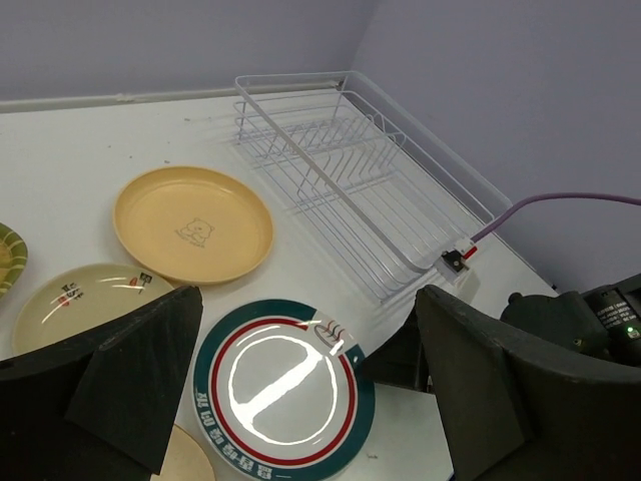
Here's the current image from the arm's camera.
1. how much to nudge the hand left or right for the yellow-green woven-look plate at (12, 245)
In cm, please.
29.7cm left.
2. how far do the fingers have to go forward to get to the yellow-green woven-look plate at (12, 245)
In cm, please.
15.9cm.
